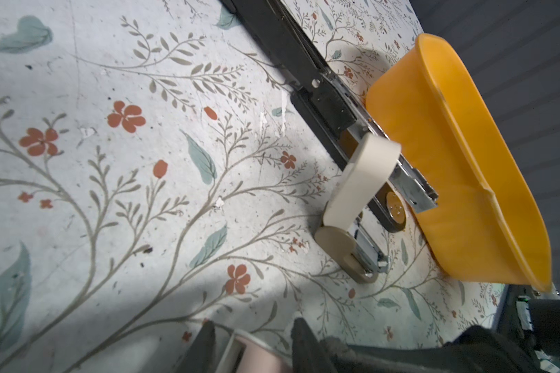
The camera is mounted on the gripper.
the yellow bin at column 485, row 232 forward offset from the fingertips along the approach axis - 10cm
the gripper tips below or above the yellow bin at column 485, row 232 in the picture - below
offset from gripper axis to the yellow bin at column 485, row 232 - right by 20cm, down by 2cm
